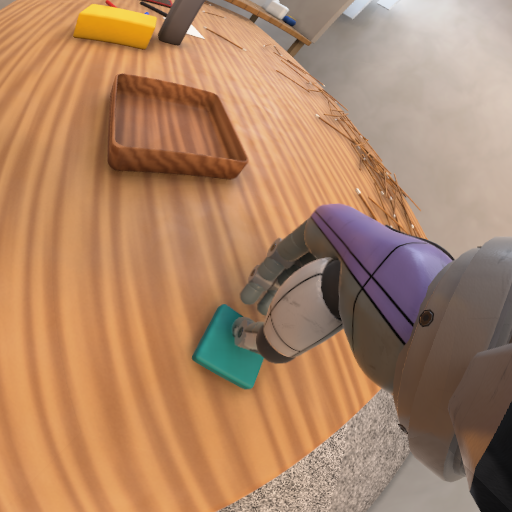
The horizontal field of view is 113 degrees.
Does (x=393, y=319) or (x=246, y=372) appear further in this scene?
(x=246, y=372)

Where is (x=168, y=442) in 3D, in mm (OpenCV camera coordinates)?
(-55, 116, 127)

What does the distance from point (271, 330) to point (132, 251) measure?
12.4 centimetres

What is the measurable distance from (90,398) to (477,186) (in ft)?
6.794

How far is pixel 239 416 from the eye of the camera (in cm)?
16.1

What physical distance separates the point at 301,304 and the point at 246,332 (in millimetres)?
61

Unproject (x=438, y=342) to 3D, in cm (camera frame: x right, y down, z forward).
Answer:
(3.4, 1.6, 3.8)

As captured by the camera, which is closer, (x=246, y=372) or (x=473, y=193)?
(x=246, y=372)

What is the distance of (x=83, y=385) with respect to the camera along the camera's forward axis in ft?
0.383

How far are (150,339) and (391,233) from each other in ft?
0.496

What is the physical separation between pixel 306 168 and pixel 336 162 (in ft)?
0.447

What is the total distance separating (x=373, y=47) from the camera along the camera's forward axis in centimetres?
166.9

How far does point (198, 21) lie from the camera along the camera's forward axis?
593 millimetres

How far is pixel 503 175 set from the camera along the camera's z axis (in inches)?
43.84

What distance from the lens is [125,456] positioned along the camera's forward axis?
0.354 feet

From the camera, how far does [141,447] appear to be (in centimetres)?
11.6

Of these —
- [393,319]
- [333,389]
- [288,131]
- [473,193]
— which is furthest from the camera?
[473,193]

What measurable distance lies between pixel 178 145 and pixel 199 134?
0.137 ft

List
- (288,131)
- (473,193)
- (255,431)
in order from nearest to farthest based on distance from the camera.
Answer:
(255,431)
(288,131)
(473,193)

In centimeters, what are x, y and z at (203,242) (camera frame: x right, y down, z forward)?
(-4.4, -1.1, 21.6)

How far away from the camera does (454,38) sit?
1090mm

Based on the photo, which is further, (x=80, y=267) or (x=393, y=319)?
(x=80, y=267)

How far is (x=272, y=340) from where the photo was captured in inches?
4.23
